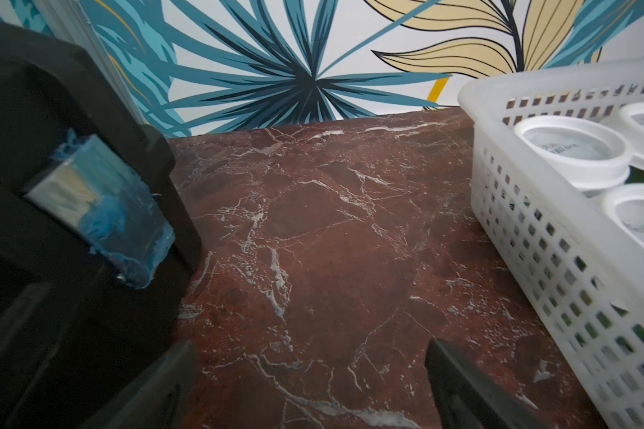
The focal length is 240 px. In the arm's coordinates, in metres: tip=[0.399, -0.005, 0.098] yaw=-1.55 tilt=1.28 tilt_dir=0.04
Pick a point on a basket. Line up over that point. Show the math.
Basket: at (582, 271)
Spot straight below the gripper: (318, 401)
Error right in the picture ~ 0.136 m
Error up in the picture ~ 0.033 m
Picture right, in the arm's axes = (cos(yaw), sin(yaw)) = (cos(-1.55), sin(-1.55)) = (0.021, -1.000)
Picture up, in the arm's axes = (-sin(yaw), cos(yaw)) = (1.000, 0.021)
Move = error right * picture right + error up * picture up = 0.136 * (0.021, -1.000) + 0.033 * (1.000, 0.021) = (0.036, -0.135) m
Target = tip + move = (0.399, -0.005) + (0.036, -0.135) = (0.435, -0.140) m
Length of the move = sqrt(0.036**2 + (-0.135)**2) = 0.140 m
Lined up before the move (within 0.02 m)? 0.140 >= 0.02, so no
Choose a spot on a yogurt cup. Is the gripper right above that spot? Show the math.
Yogurt cup: at (584, 149)
Spot straight below the gripper: (318, 401)
Error right in the picture ~ 0.188 m
Error up in the picture ~ 0.112 m
Picture right, in the arm's axes = (cos(yaw), sin(yaw)) = (cos(-1.55), sin(-1.55)) = (0.021, -1.000)
Picture up, in the arm's axes = (-sin(yaw), cos(yaw)) = (1.000, 0.021)
Move = error right * picture right + error up * picture up = 0.188 * (0.021, -1.000) + 0.112 * (1.000, 0.021) = (0.116, -0.186) m
Target = tip + move = (0.399, -0.005) + (0.116, -0.186) = (0.515, -0.191) m
Length of the move = sqrt(0.116**2 + (-0.186)**2) = 0.219 m
Lined up (within 0.02 m)? 0.219 >= 0.02, so no
